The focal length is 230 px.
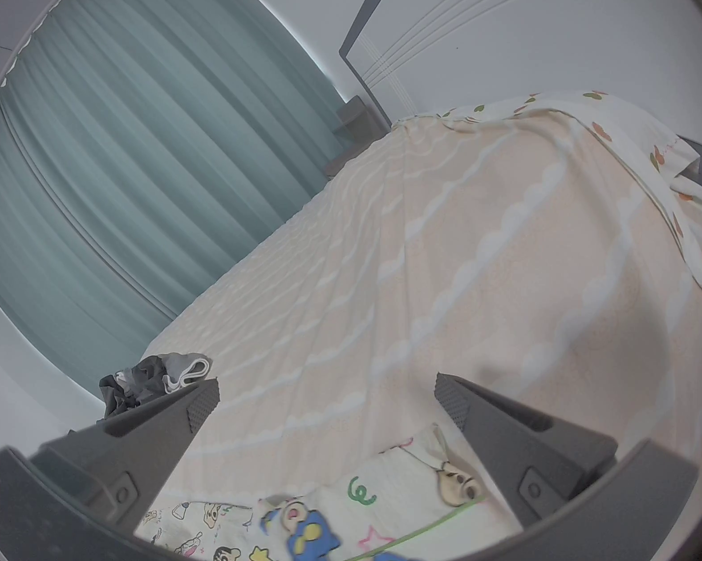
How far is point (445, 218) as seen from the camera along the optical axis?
19.9 cm

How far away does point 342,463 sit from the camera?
17.4 centimetres

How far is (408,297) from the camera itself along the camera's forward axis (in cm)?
20.1

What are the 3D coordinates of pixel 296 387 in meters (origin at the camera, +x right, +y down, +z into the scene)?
(-0.068, 0.139, 0.277)

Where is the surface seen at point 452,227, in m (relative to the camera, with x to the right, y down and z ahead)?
(0.089, -0.044, 0.190)

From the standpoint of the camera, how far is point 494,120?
0.749 ft

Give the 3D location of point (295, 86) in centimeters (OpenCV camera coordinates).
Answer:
(-28.1, -107.8, 100.4)

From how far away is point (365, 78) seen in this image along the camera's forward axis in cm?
73.5

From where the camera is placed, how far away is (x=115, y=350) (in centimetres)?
125.3

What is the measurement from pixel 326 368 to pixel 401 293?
13.4 centimetres

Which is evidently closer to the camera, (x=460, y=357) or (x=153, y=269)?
(x=460, y=357)

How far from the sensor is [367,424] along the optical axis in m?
0.177

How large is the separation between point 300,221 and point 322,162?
26.31 inches

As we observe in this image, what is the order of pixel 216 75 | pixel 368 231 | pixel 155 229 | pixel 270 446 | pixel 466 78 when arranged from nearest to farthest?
1. pixel 270 446
2. pixel 368 231
3. pixel 466 78
4. pixel 216 75
5. pixel 155 229

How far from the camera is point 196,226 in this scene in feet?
3.724

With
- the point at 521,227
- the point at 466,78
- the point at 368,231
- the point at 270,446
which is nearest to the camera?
the point at 521,227

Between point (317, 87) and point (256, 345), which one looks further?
point (317, 87)

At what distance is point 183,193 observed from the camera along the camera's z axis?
3.383 feet

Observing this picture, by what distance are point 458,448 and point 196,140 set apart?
1474mm

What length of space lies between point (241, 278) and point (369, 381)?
2.461 feet

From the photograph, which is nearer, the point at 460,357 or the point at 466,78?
the point at 460,357

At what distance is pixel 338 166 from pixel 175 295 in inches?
52.02

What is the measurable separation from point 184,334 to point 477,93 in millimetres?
1230
